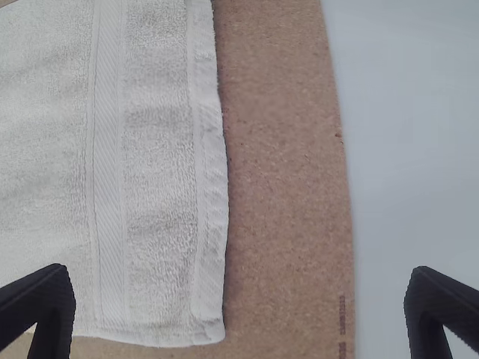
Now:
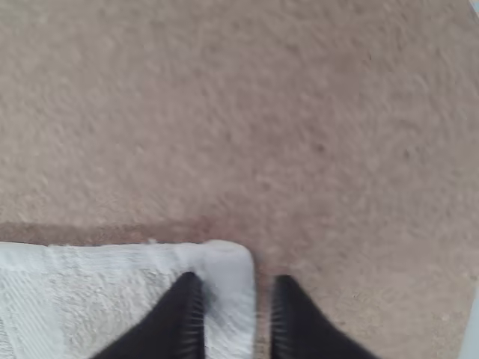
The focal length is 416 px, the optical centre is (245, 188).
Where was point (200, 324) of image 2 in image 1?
on the gripper
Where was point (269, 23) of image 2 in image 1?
out of view
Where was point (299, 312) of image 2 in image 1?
on the gripper
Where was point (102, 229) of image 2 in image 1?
out of view
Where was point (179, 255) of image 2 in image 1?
out of view
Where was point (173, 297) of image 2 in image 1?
on the gripper
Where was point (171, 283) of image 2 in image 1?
out of view
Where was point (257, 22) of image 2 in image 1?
out of view
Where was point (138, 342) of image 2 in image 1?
on the gripper
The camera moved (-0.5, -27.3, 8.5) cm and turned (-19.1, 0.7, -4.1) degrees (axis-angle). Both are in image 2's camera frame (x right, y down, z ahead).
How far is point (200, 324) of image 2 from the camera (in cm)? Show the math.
In image 1: it moves with the camera, so can't triangulate
Depth by eye: about 7.9 cm
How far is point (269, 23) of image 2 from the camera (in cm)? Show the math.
In image 1: out of view, so can't triangulate
Depth by eye: about 9.1 cm
